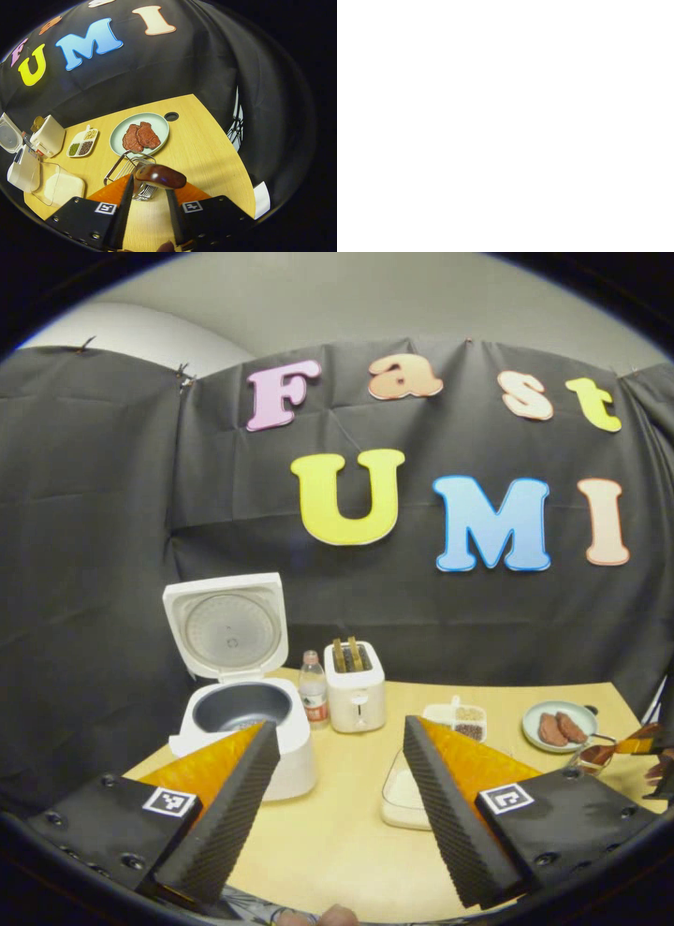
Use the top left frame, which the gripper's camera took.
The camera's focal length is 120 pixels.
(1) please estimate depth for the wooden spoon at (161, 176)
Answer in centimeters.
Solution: Looks like 8.1 cm.
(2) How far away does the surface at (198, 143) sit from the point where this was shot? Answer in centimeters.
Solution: Approximately 31.6 cm.
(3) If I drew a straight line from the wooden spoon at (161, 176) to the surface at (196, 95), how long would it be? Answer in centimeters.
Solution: Best guess: 63.5 cm.
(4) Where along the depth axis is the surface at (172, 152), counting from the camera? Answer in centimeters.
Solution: The surface at (172, 152) sits about 30.7 cm away.
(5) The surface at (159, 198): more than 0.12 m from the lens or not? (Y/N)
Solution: Y
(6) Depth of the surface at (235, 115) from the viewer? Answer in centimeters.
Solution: Maybe 69.0 cm.
